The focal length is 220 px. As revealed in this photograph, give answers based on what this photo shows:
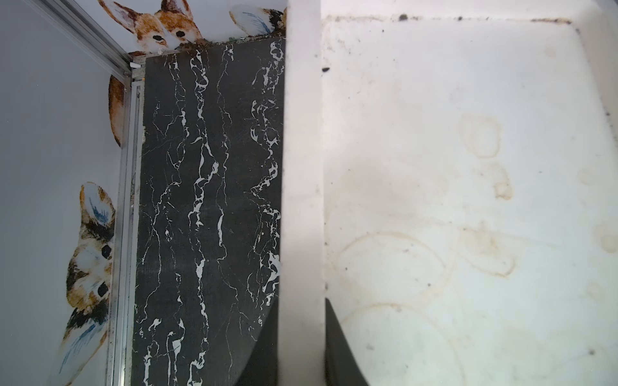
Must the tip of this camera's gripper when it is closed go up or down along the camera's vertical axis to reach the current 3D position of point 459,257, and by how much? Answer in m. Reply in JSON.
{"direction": "up", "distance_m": 0.021}

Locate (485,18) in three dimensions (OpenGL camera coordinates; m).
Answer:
(0.104, 0.090, -0.122)

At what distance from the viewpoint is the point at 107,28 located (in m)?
0.40

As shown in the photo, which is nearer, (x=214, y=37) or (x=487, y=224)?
(x=487, y=224)

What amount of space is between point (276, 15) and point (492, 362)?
20.69 inches

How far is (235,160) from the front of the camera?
0.39 metres

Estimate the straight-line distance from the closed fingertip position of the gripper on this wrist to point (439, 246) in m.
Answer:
0.07

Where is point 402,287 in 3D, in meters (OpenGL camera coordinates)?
(0.046, -0.043, -0.100)

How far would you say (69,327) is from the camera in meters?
0.33

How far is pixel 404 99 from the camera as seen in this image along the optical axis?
0.378 ft

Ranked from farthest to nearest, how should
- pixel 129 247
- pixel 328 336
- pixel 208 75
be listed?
pixel 208 75 > pixel 129 247 > pixel 328 336

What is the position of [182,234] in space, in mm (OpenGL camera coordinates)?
(-204, -73, -367)

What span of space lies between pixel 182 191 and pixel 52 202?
0.18 metres

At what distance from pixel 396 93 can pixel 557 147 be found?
8.2cm

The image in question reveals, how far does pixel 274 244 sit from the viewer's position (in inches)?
14.00

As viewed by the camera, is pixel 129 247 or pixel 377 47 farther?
pixel 129 247

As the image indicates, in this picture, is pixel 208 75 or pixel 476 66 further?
pixel 208 75

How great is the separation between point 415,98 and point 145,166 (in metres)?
0.45

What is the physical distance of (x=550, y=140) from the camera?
0.354 ft

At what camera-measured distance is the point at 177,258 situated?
14.16 inches

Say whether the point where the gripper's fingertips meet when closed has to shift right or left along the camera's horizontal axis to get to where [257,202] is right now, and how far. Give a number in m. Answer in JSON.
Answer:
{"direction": "left", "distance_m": 0.077}

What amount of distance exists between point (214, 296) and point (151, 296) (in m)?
0.10

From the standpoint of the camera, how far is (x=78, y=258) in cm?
34.9

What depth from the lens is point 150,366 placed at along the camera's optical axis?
329mm

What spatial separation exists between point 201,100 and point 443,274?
0.45 metres

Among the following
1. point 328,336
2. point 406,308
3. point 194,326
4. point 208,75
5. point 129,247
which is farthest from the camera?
point 208,75

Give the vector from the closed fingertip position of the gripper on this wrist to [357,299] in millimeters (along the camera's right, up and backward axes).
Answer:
(26, 2, -6)
